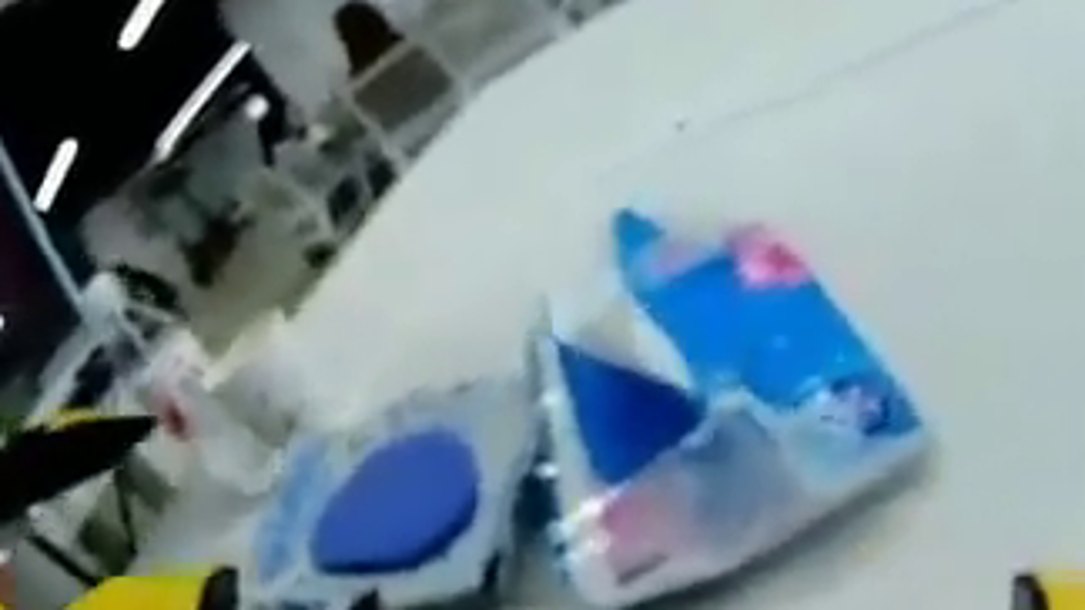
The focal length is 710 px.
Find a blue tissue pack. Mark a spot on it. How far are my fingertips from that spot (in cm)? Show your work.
Where the fingertips would meet: pixel (673, 560), depth: about 12.8 cm
Blue tissue pack: pixel (718, 403), depth: about 16.0 cm
Forward = object depth - fingertip depth = 16.0 - 12.8 = 3.2 cm
Right of the fingertips: about 1.3 cm
Down from the fingertips: about -2.5 cm
Total distance = sqrt(forward^2 + right^2 + down^2) = sqrt(3.2^2 + 1.3^2 + (-2.5)^2) = 4.3 cm
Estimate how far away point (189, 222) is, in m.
4.549
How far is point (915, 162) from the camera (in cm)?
27.5
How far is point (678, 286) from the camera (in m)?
0.244
